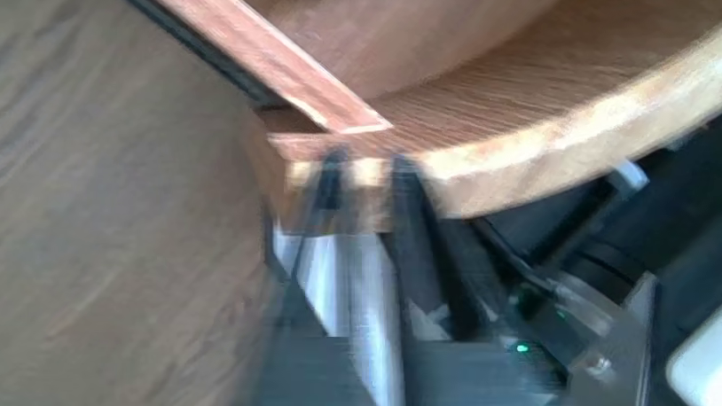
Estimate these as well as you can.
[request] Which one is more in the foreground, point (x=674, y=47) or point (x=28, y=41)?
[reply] The closer one is point (x=674, y=47).
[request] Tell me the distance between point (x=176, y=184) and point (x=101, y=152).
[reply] Estimated: 9.3 centimetres.
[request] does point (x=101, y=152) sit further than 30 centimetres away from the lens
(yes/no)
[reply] yes
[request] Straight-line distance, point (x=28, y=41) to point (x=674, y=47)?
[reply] I get 62.8 centimetres.
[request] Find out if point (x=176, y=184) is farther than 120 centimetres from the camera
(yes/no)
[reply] no
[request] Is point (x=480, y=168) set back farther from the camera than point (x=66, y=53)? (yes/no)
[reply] no
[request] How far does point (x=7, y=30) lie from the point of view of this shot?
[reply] Maybe 57.6 centimetres.
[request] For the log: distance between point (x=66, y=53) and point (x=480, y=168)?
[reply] My estimate is 59.8 centimetres.
